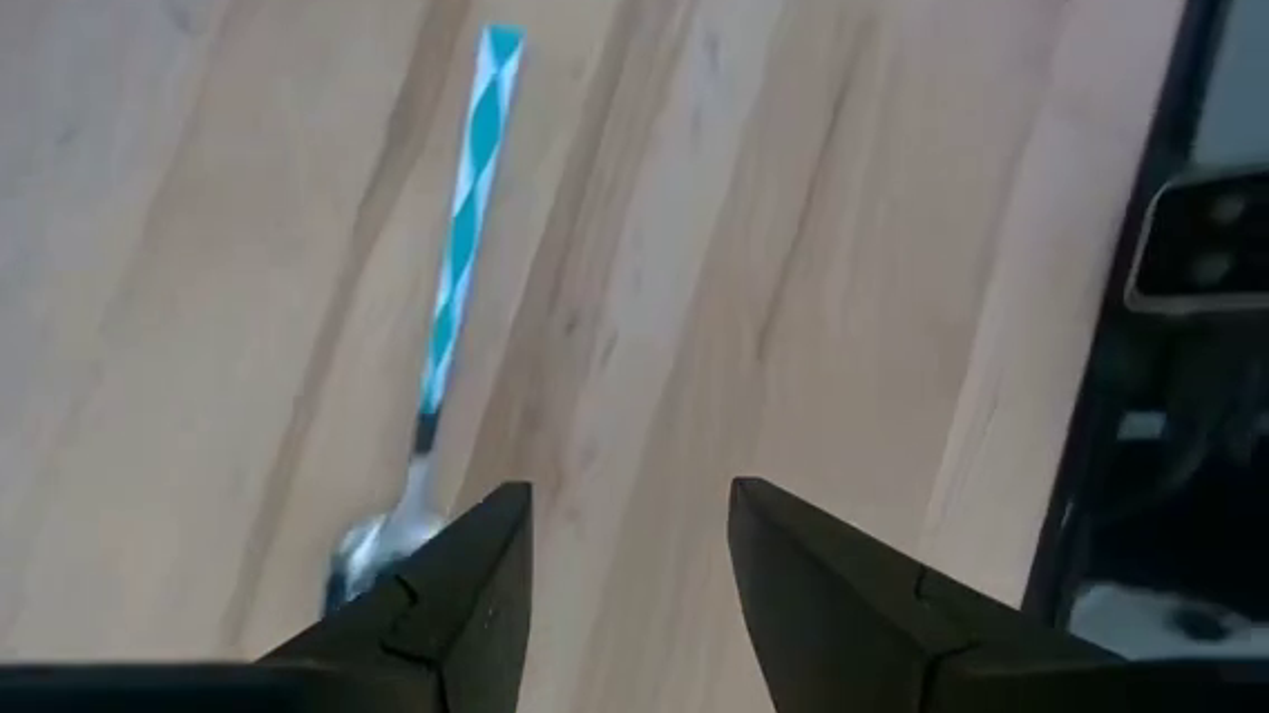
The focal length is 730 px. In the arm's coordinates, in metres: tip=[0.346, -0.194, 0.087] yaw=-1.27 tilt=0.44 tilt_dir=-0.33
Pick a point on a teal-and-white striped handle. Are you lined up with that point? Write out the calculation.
Teal-and-white striped handle: at (501, 36)
Spot straight below the gripper: (510, 448)
Gap right in the image: about -0.004 m
Gap up in the image: about 0.110 m
Image right, in the arm's axes = (cos(yaw), sin(yaw)) = (cos(-1.27), sin(-1.27)) = (0.296, -0.955)
Image up, in the arm's axes = (-sin(yaw), cos(yaw)) = (0.955, 0.296)
Move = gap right * image right + gap up * image up = -0.004 * (0.296, -0.955) + 0.110 * (0.955, 0.296) = (0.104, 0.036) m
Goal = tip + move = (0.346, -0.194) + (0.104, 0.036) = (0.450, -0.158) m
Length of the move = sqrt(0.104^2 + 0.036^2) = 0.110 m
Lined up (within 0.02 m)? 0.110 >= 0.02, so no
